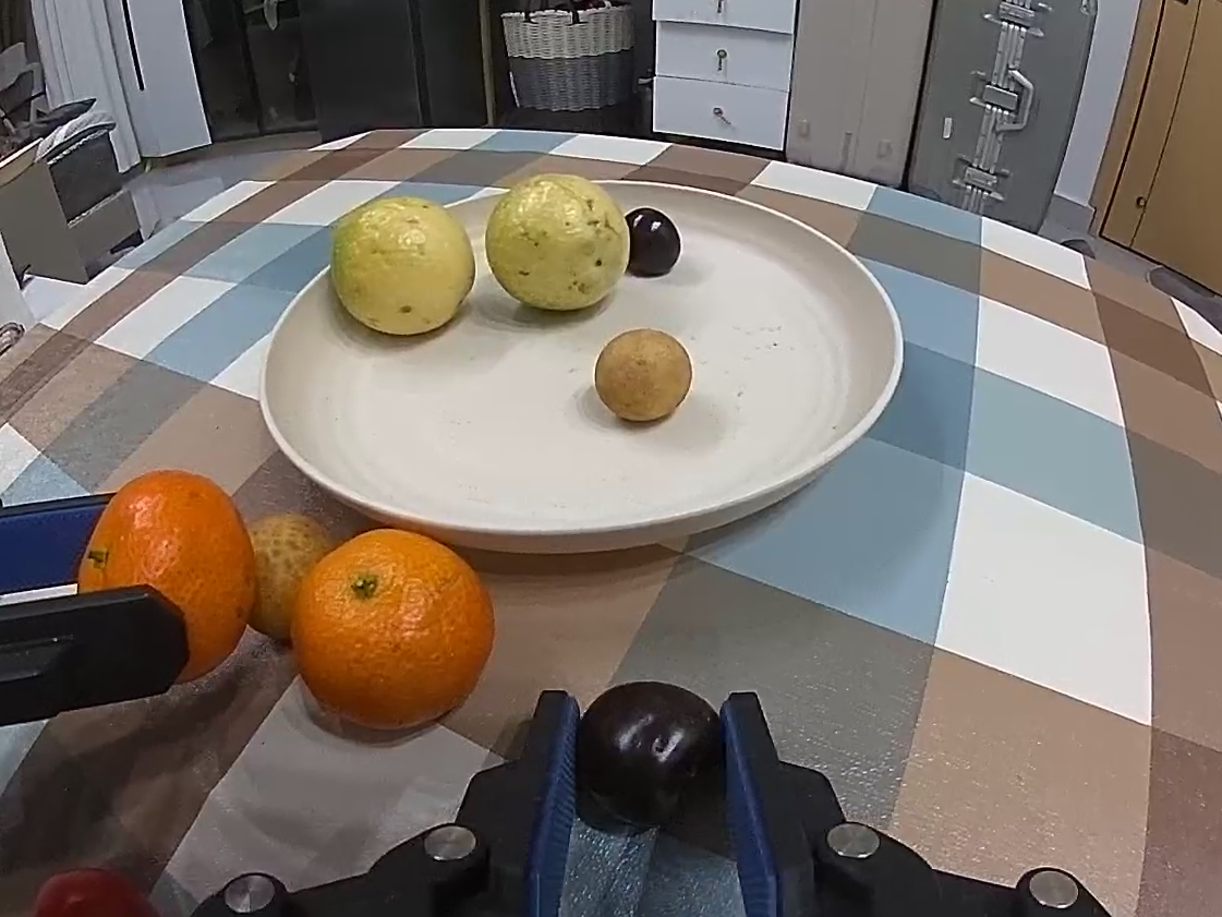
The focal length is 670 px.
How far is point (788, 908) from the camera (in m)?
0.068
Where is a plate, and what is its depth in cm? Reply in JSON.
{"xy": [472, 433], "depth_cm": 19.7}
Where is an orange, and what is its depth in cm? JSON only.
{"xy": [169, 531], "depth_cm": 9.9}
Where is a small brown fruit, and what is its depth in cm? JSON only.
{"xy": [642, 369], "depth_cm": 18.4}
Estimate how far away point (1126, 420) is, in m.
0.219
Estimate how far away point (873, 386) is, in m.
0.184
